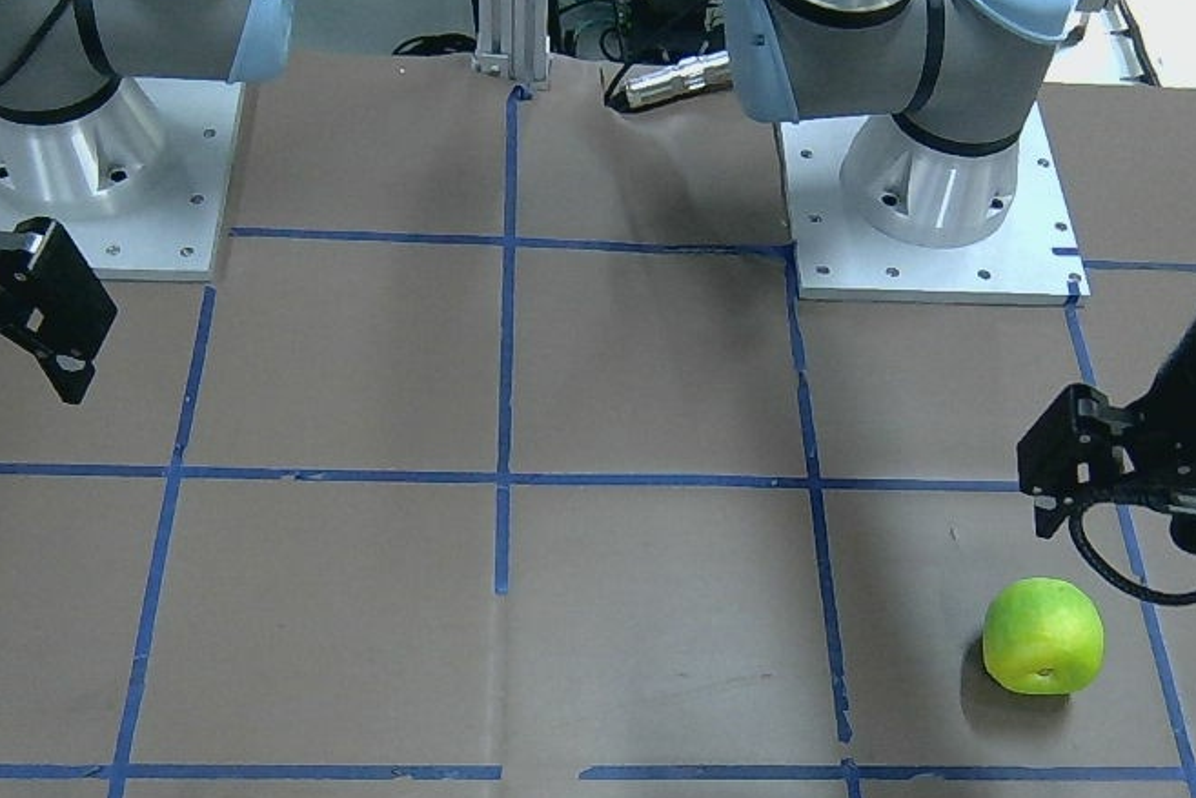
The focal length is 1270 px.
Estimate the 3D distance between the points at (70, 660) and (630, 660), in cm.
38.9
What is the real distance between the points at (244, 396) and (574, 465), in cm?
26.5
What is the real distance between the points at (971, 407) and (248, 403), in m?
0.577
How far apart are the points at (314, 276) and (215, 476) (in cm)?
21.0
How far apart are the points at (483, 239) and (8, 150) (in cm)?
38.9
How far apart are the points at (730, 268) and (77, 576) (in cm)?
58.2
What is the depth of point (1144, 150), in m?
1.179
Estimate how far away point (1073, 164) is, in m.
1.164
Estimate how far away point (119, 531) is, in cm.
93.4
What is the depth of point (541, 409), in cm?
100.1
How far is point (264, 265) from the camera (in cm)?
106.0
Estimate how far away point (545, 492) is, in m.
0.958
